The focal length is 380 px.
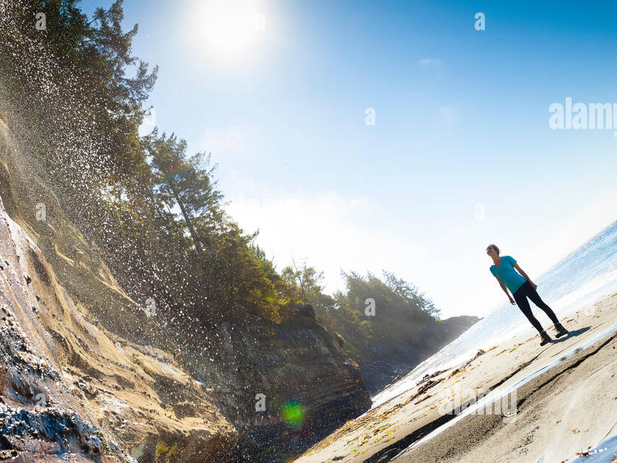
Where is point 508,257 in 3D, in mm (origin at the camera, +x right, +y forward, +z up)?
(3479, 7356, -488)

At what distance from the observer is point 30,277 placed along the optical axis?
6.19 m

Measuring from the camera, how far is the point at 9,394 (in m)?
2.80

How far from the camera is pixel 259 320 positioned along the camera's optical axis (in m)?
21.5

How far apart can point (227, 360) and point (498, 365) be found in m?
12.9

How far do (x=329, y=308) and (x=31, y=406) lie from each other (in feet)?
164

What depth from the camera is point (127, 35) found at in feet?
64.3

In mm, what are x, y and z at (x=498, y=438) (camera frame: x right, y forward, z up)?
(1867, 4049, -2089)

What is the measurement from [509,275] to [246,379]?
528 inches

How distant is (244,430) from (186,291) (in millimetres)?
8336

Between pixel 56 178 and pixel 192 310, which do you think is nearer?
pixel 56 178

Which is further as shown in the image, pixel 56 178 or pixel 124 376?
pixel 56 178

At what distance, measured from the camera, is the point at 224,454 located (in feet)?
36.8

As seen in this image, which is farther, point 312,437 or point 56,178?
point 312,437

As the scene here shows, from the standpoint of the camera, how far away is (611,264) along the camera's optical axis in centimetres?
2559

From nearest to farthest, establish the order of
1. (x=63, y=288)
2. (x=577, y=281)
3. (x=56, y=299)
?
(x=56, y=299)
(x=63, y=288)
(x=577, y=281)

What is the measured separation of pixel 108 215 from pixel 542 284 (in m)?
52.6

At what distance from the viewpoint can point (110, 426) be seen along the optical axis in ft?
20.8

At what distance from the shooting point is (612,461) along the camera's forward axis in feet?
8.66

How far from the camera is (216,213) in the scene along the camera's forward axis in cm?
2380

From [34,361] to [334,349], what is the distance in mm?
23293

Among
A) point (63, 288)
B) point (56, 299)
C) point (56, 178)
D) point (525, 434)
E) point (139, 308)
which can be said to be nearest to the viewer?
point (525, 434)

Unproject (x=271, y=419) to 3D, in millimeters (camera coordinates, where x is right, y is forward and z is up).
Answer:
(-1754, 16425, -8268)
